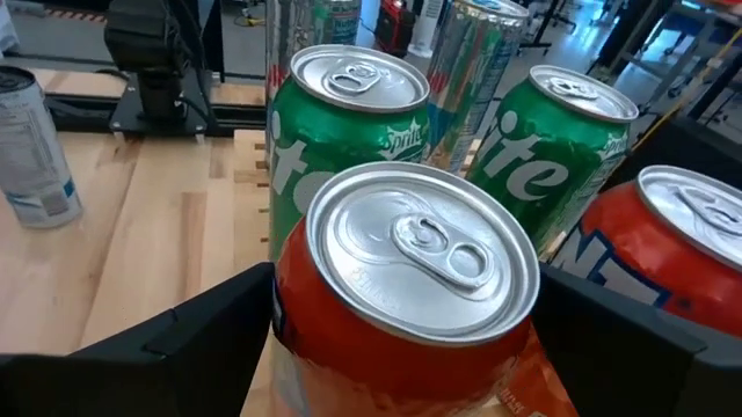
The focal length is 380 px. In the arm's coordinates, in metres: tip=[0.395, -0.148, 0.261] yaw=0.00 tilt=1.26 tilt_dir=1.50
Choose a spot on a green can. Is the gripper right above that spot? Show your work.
Green can: at (342, 127)
Spot straight below the gripper: (405, 275)
Gap right in the picture: about -0.024 m
Gap up in the picture: about 0.048 m
Picture right, in the arm's axes = (cos(yaw), sin(yaw)) = (cos(0.00), sin(0.00)) = (1.000, 0.000)
Picture up, in the arm's axes = (-sin(yaw), cos(yaw)) = (0.000, 1.000)
Move = gap right * picture right + gap up * picture up = -0.024 * (1.000, 0.000) + 0.048 * (0.000, 1.000) = (-0.024, 0.048) m
Goal = tip + move = (0.395, -0.148) + (-0.024, 0.048) = (0.371, -0.100) m
Length of the move = sqrt((-0.024)^2 + 0.048^2) = 0.054 m
Lined up (within 0.02 m)? 0.054 >= 0.02, so no
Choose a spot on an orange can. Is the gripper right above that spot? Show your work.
Orange can: at (405, 302)
Spot straight below the gripper: (405, 275)
Gap right in the picture: about -0.008 m
Gap up in the picture: about -0.026 m
Picture right, in the arm's axes = (cos(yaw), sin(yaw)) = (cos(0.00), sin(0.00)) = (1.000, 0.000)
Picture up, in the arm's axes = (-sin(yaw), cos(yaw)) = (0.000, 1.000)
Move = gap right * picture right + gap up * picture up = -0.008 * (1.000, 0.000) + (-0.026) * (0.000, 1.000) = (-0.008, -0.026) m
Goal = tip + move = (0.395, -0.148) + (-0.008, -0.026) = (0.387, -0.174) m
Length of the move = sqrt((-0.008)^2 + (-0.026)^2) = 0.027 m
Lined up (within 0.02 m)? 0.027 >= 0.02, so no
